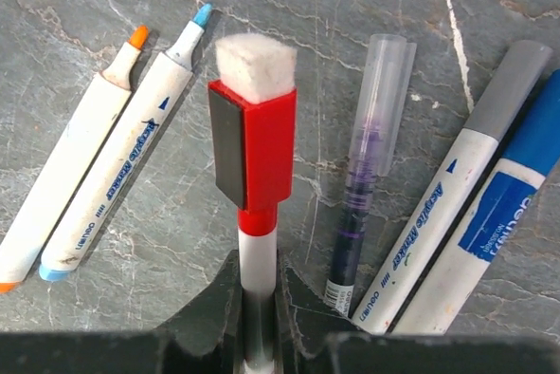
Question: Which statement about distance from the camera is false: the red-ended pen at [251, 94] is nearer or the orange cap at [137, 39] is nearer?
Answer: The orange cap is nearer

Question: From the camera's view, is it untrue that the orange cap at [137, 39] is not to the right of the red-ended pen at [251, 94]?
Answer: No

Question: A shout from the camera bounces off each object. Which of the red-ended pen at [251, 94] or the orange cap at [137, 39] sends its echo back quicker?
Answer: The red-ended pen

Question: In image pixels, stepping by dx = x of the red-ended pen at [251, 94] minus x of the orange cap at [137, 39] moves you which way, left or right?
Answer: Right

